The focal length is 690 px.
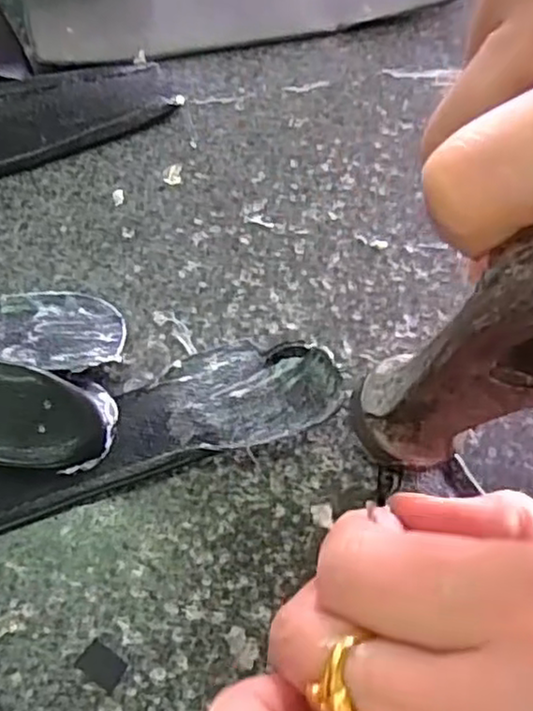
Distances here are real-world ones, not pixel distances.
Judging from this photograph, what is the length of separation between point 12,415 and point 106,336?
0.111 feet

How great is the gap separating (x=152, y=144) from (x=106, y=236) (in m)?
0.04

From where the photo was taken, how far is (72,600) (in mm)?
162

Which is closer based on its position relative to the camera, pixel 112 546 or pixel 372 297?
pixel 112 546

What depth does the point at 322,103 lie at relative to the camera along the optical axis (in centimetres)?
23.5

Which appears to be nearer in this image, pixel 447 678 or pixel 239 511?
pixel 447 678

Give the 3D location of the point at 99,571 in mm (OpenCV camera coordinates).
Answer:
(-41, 54, 165)

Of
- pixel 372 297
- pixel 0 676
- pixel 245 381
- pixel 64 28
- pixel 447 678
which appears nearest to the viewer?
pixel 447 678

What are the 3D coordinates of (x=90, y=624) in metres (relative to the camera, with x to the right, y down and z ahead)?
(-0.043, 0.065, 0.160)

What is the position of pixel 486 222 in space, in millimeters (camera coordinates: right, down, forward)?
(37, -22, 121)

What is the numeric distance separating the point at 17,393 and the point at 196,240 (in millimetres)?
72

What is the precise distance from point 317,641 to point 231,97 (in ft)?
0.57

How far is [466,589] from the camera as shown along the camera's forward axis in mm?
115

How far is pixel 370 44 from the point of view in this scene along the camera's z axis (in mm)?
247

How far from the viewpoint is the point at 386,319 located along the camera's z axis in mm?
202

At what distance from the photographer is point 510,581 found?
0.11 m

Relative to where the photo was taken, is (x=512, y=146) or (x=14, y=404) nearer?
(x=512, y=146)

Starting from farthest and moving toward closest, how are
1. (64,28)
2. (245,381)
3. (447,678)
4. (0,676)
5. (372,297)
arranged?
1. (64,28)
2. (372,297)
3. (245,381)
4. (0,676)
5. (447,678)

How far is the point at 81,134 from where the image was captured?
21.5cm

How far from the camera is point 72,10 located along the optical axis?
0.773 ft

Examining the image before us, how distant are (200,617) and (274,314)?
86 millimetres

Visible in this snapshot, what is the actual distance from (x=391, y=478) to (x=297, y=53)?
0.15 meters

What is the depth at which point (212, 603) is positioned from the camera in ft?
0.54
